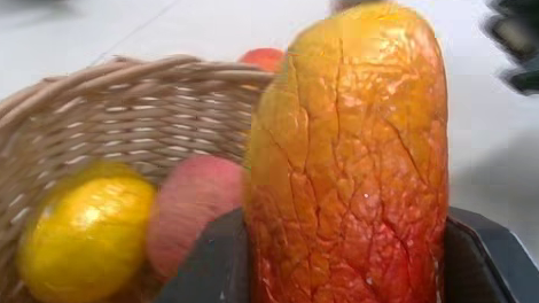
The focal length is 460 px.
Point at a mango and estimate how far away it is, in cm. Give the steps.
Location: (350, 218)
Edges: (249, 231), (444, 231)
Size in the image = 444 − 249 = 195 px
True size ≈ 3.5 cm
Depth = focal length × true size ÷ size in the image = 460 × 3.5 ÷ 195 = 8.3 cm
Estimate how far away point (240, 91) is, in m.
0.22
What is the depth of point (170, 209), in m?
0.21
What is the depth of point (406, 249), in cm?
7.6
